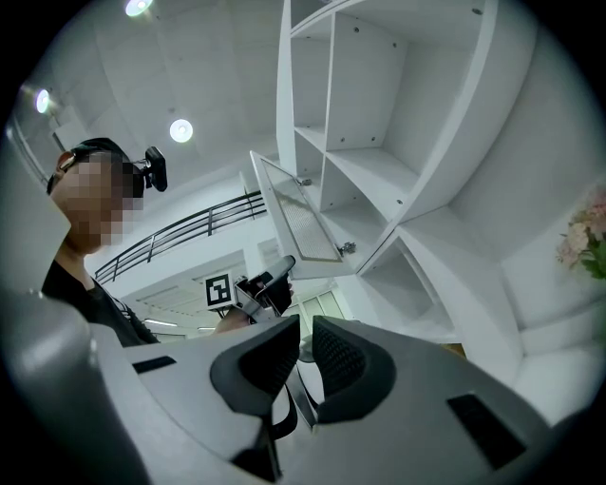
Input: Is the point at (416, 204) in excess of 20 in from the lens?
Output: No.
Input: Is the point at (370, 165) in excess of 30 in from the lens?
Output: No.
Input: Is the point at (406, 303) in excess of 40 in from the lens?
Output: No.
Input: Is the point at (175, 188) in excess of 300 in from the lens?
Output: No.
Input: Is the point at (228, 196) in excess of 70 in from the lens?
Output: Yes.
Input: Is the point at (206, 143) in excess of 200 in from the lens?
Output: No.
